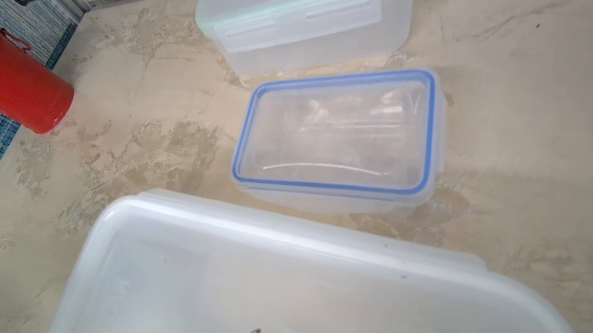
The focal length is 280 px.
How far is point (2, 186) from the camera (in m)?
0.45
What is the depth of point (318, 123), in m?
0.21
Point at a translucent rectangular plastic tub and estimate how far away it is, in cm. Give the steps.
Location: (295, 12)
Opposite edges: (195, 15), (410, 15)
Size in pixels = 410 - 195 = 215 px
True size ~ 19.0 cm
Distance from the camera = focal length * true size / size in pixels = 280 * 19.0 / 215 = 24.7 cm
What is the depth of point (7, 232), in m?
0.40
